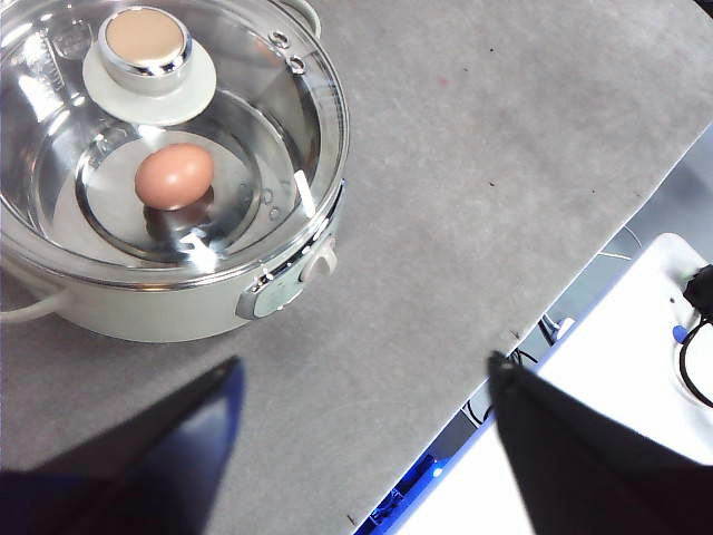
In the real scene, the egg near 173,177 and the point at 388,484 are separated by 10.9 inches, point to point.
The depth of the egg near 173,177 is 13.8 inches.
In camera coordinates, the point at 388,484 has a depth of 15.4 inches.
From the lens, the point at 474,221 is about 19.8 inches away.
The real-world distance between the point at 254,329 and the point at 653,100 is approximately 22.1 inches.
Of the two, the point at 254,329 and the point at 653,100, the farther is the point at 653,100.
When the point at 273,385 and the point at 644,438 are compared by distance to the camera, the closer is the point at 644,438.
